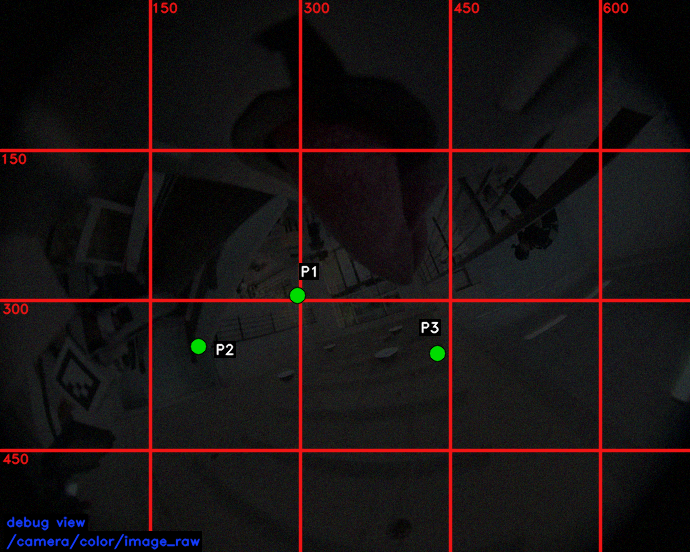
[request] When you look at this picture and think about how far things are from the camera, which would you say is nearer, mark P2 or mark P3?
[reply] mark P2
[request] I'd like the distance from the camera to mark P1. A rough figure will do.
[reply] 8.9 m
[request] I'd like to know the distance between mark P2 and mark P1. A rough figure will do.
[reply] 6.0 m
